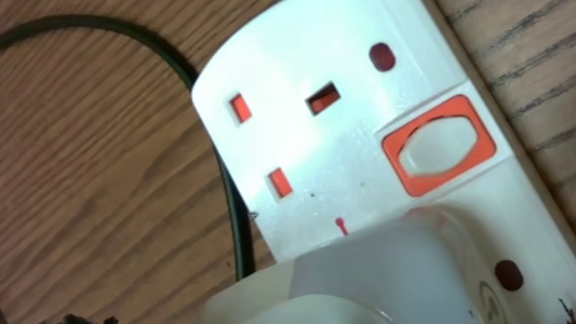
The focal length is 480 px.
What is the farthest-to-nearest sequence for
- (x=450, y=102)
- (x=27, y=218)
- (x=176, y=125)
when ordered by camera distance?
(x=27, y=218) → (x=176, y=125) → (x=450, y=102)

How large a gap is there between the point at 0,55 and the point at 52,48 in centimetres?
3.6

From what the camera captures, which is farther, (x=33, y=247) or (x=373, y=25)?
(x=33, y=247)

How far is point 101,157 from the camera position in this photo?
0.196 metres

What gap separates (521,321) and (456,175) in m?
0.034

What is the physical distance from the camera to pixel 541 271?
0.095 meters

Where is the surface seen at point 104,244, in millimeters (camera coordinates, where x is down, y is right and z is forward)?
(34, -73, 202)

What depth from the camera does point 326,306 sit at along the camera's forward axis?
8.1 centimetres

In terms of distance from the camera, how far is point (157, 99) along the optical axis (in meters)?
0.177

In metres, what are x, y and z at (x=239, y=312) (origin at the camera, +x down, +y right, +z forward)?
(0.029, -0.009, 0.094)

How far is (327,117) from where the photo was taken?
11.2cm

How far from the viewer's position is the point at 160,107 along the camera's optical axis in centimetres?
17.6

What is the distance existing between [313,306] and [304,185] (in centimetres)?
4.0

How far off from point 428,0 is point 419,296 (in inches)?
2.86

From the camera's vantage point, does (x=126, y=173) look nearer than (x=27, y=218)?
Yes

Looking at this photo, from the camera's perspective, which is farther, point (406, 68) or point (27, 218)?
point (27, 218)

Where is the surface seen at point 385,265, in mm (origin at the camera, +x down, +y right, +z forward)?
(17, 16, 79)

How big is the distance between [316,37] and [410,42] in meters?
0.022

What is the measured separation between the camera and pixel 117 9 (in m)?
0.182

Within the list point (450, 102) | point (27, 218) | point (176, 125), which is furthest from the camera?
point (27, 218)

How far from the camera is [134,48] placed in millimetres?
180

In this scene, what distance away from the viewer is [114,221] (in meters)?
0.197

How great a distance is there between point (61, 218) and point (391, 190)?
0.162 metres
